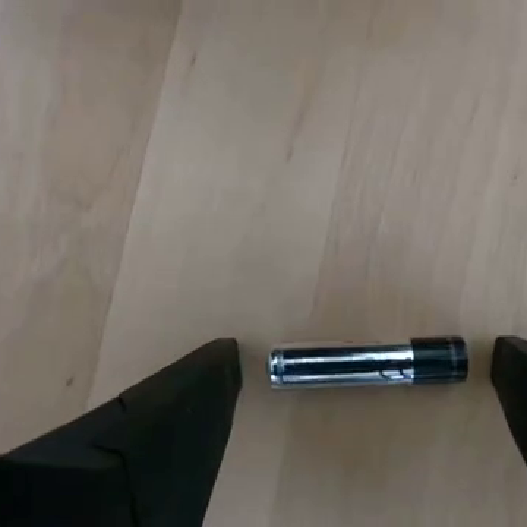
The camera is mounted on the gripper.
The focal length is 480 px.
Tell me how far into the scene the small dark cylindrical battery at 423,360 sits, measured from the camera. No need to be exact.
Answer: Around 10 centimetres
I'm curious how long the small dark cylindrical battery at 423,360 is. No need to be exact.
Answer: Around 4 centimetres
